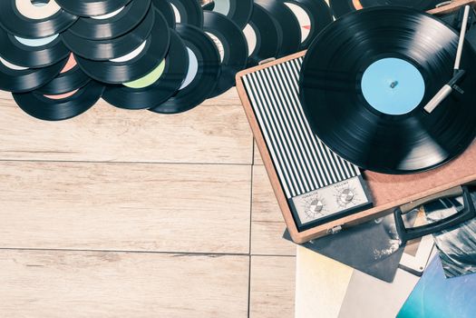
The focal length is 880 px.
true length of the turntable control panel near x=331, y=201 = 0.4 feet.
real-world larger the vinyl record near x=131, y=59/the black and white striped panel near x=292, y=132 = The black and white striped panel.
